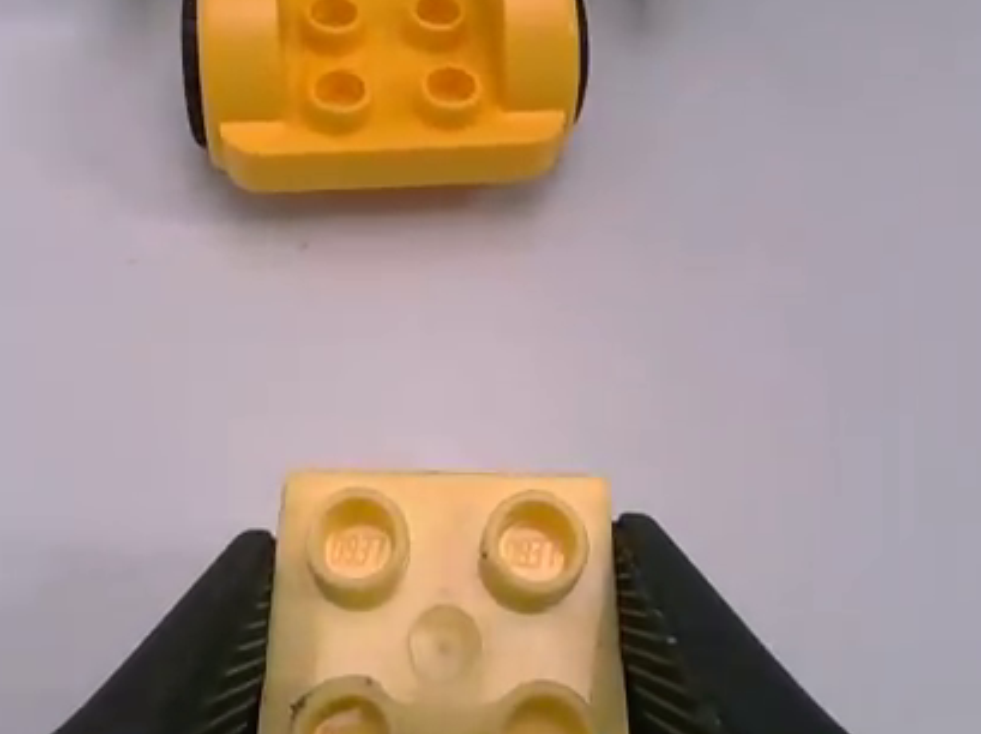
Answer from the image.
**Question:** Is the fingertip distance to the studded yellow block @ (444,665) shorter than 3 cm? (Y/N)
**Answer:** Y

